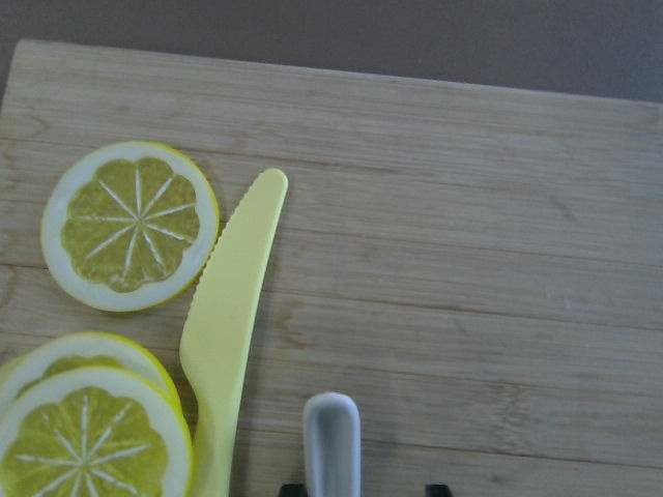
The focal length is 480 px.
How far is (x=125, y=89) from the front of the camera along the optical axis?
177 millimetres

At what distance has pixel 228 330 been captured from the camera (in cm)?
16.0

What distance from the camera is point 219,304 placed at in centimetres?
16.2

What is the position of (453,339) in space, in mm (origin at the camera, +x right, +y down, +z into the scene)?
(42, 30, 167)

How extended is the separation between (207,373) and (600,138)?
0.539 ft

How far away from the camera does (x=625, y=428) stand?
6.44 inches

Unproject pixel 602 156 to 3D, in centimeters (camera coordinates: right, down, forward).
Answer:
(10.0, -3.5, 17.8)

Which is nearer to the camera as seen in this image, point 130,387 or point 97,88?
point 130,387

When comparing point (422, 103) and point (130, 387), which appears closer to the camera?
point (130, 387)

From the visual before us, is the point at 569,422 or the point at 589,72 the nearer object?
the point at 569,422

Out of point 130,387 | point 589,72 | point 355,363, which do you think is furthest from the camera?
point 589,72

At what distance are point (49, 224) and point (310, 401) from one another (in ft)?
0.351

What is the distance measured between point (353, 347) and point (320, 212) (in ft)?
0.160

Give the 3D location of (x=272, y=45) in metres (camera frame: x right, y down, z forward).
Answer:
(-0.023, -0.082, 0.190)

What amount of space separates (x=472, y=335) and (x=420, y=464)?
46mm

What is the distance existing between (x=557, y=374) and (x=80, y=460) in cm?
15.5

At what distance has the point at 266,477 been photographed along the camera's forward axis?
0.158m

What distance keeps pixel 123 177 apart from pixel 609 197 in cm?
17.4

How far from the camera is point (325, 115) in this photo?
0.583 feet

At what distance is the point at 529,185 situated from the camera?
0.176 metres

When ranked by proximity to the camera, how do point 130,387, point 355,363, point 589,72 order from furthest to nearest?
1. point 589,72
2. point 355,363
3. point 130,387

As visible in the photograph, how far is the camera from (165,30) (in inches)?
7.47

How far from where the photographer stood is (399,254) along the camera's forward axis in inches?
6.73
